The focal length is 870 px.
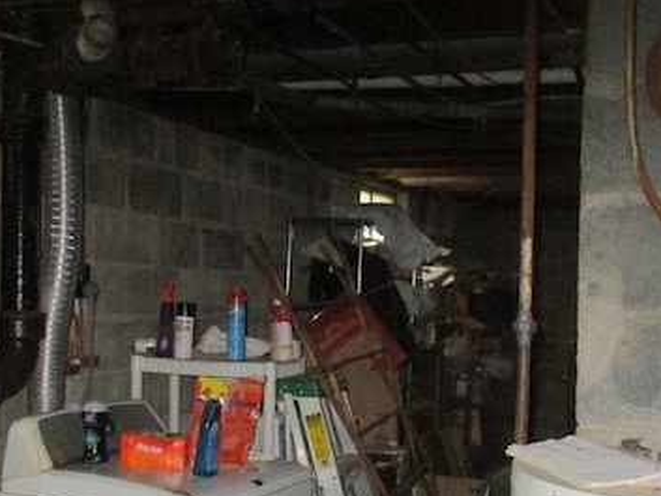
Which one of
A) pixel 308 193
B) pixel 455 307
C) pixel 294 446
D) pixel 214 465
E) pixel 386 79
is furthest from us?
pixel 455 307

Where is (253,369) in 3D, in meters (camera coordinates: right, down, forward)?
(-0.26, 0.41, 2.93)

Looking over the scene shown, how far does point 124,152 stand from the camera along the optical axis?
3.68 meters

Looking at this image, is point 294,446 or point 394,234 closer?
point 294,446

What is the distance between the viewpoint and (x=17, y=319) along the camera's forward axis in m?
2.75

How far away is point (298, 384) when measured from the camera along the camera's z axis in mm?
3171

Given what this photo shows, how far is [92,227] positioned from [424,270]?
3.58 meters

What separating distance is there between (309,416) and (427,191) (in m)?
4.39

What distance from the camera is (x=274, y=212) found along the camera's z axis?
16.6ft

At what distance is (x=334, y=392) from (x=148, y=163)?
1.37 m

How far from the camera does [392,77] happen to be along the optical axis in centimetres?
343

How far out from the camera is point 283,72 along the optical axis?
11.1 ft

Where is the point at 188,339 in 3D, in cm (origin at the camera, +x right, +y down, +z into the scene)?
(-50, 32, 306)

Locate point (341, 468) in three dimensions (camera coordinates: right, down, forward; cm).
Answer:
(4, 81, 316)

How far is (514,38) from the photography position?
2889mm

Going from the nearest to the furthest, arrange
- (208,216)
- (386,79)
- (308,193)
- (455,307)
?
(386,79) < (208,216) < (308,193) < (455,307)

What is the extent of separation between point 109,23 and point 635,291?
63.9 inches

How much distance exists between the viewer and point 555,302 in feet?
26.9

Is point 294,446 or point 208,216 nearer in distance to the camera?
point 294,446

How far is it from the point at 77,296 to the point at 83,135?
24.3 inches

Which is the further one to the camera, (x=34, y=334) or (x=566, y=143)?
(x=566, y=143)

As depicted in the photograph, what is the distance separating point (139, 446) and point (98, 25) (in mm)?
1232

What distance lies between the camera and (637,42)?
6.56ft
